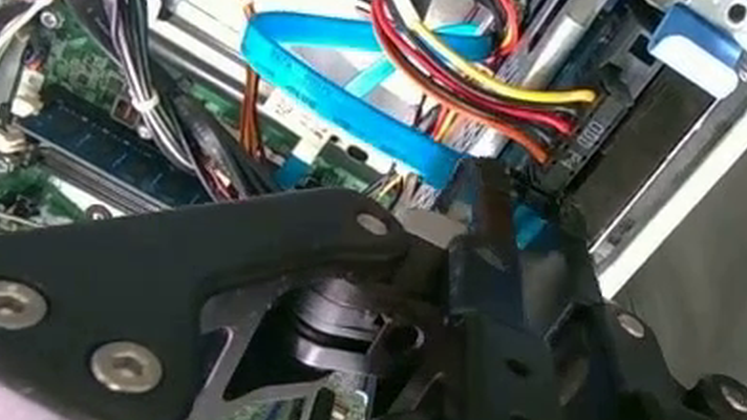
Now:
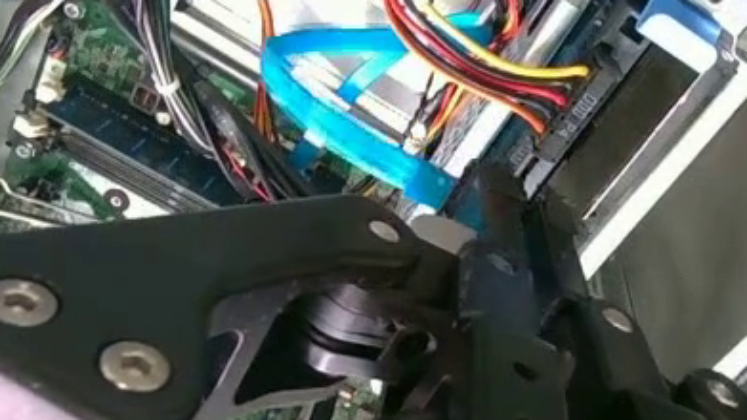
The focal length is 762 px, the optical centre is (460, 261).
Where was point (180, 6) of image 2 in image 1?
[163, 15]
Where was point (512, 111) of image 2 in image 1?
[511, 137]
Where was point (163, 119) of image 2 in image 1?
[145, 133]
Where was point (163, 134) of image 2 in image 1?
[145, 149]
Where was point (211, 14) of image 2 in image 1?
[195, 23]
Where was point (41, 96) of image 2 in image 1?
[17, 110]
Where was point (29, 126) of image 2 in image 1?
[5, 141]
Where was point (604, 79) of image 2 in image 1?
[612, 104]
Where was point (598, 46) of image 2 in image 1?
[606, 68]
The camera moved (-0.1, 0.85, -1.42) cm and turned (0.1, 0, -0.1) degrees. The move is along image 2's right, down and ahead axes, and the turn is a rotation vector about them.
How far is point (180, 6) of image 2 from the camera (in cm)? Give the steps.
In image 1: (163, 15)
Lens distortion: small
Corrected for the turn = (163, 15) rotated by (-0.1, 0, 0.1) degrees = (164, 16)
Disparity in x = 164 - 180 = -16 px
Pixels from centre = 164 - 460 = -296 px
Depth = (focal length · move right - pixels from centre · move ahead) / disparity = (762 · (-0.1) - (-296) · (-1.42)) / (-16) = (-76.2 - 420.32) / (-16) = -496.52 / (-16) = 31.0 cm
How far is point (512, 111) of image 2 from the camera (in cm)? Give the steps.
In image 1: (511, 137)
Lens distortion: small
Corrected for the turn = (511, 137) rotated by (-0.1, 0, 0.1) degrees = (511, 138)
Disparity in y = 138 - 111 = 27 px
Pixels from centre = 138 - 261 = -123 px
Depth = (focal length · move down - pixels from centre · move ahead) / disparity = (762 · 0.85 - (-123) · (-1.42)) / 27 = (647.7 - 174.66) / 27 = 473.04 / 27 = 17.5 cm
